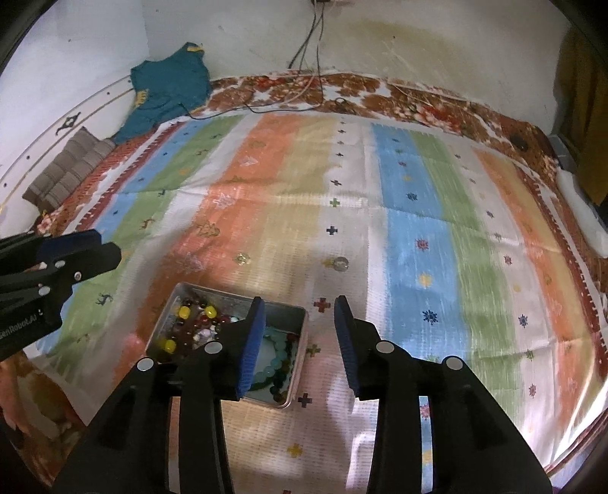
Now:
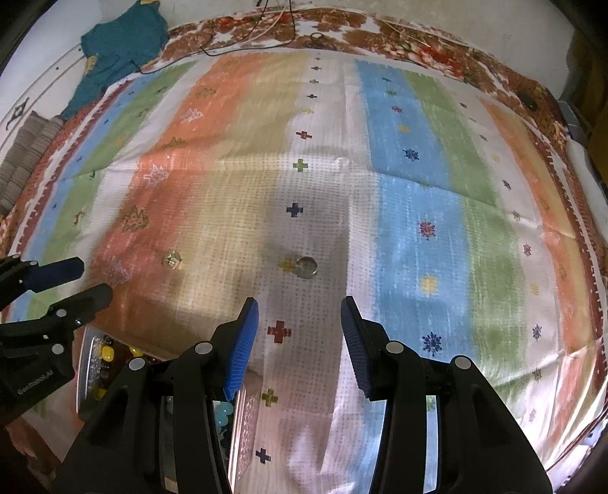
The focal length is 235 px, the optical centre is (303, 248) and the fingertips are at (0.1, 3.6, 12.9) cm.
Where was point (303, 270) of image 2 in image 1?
[338, 266]
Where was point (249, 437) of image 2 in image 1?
[297, 377]
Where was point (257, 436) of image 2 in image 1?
[302, 379]
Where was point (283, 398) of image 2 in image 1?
[325, 349]
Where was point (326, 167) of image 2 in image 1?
[352, 204]
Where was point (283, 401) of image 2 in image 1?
[325, 351]
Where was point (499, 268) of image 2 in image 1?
[482, 272]
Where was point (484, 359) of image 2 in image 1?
[475, 334]
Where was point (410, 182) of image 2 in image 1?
[410, 214]
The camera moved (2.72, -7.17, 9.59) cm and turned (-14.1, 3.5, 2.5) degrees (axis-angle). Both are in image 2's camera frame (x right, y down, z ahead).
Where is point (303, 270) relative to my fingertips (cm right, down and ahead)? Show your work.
Same point in image 1: (338, 266)
Lens distortion: small
Without the rotation = (338, 266) rotated by (14.1, -3.5, -2.5) degrees = (323, 207)
Shift in y = 207 - 270 = -63 px
Pixels from centre = 207 - 248 = -41 px
Depth = (focal length * move down - pixels from centre * move ahead) / shift = (235 * (-7.17) - (-41) * 9.59) / (-63) = (-1684.95 - (-393.19)) / (-63) = -1291.76 / (-63) = 20.5 cm
Right of the camera = (x - centre x) * depth / focal length = (303 - 303) * 20.5 / 235 = 0.0 cm
Down from the camera = (y - centre y) * depth / focal length = (270 - 248) * 20.5 / 235 = 1.9 cm
Offset = (right, down, depth) - fingertips = (0.0, 1.9, 20.5) - (0.1, 3.6, 12.9) = (-0.1, -1.7, 7.6) cm
Between the fingers? no
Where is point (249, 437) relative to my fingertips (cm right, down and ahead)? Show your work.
Same point in image 1: (297, 377)
Lens distortion: too large to triangulate
Depth ≈ 13.6 cm
Right of the camera ≈ -4.2 cm
Down from the camera ≈ 14.8 cm
Offset = (right, down, depth) - fingertips = (-4.2, 14.8, 13.6) - (0.1, 3.6, 12.9) = (-4.3, 11.2, 0.7) cm
Between the fingers? no
